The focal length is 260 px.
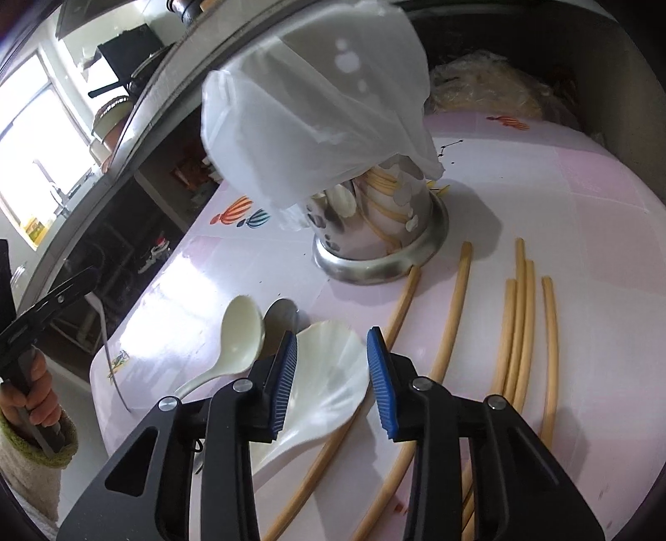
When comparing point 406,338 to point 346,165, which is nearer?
point 346,165

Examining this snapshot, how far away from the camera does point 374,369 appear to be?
0.098 m

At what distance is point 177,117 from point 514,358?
681 mm

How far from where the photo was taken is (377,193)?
14.0 cm

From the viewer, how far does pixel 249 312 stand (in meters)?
0.174

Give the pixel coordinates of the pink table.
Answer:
[583,200]

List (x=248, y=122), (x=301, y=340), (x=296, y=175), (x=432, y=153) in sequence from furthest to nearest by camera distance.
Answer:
(x=301, y=340), (x=432, y=153), (x=296, y=175), (x=248, y=122)

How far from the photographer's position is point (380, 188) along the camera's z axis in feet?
0.453

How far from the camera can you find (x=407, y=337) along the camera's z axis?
144 mm

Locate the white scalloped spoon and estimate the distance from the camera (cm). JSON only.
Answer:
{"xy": [329, 375], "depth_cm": 14.3}

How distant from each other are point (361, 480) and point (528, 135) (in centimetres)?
36.3

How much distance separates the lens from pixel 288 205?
0.128m

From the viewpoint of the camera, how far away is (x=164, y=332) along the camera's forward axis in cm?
25.9

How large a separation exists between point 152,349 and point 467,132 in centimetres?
46.8

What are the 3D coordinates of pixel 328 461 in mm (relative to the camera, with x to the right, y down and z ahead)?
(-1, 103, 115)

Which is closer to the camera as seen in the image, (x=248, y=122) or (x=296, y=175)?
(x=248, y=122)

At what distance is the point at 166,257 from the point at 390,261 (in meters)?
1.164

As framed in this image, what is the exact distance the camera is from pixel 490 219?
6.55 inches

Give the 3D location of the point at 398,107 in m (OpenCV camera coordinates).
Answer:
(0.032, -0.077, 0.097)
